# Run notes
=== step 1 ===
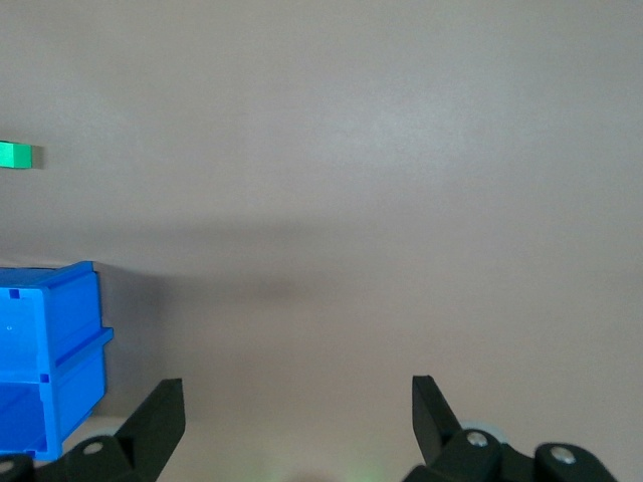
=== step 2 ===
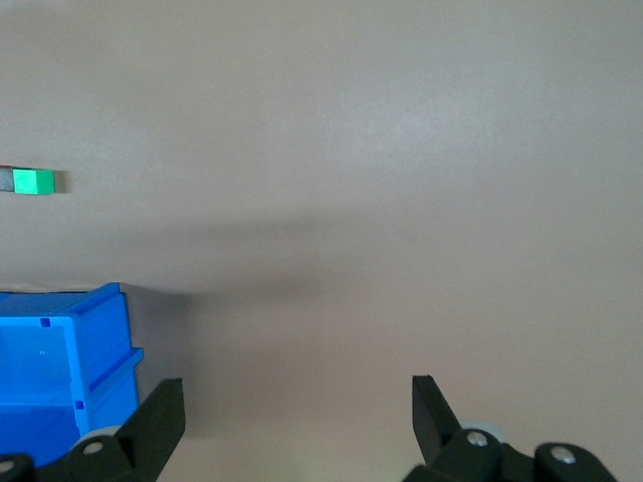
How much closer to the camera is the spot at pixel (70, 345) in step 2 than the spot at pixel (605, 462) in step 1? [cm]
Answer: 16 cm
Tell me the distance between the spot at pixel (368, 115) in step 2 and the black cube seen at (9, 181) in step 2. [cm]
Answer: ~54 cm
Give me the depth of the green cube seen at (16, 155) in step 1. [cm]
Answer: ~57 cm
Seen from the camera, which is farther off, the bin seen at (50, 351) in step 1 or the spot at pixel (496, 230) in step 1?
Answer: the spot at pixel (496, 230) in step 1
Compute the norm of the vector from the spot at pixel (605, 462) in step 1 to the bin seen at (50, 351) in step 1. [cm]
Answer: ~90 cm
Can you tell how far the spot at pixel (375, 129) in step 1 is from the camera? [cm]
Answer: ~58 cm
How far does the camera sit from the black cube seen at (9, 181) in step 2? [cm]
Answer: ~57 cm
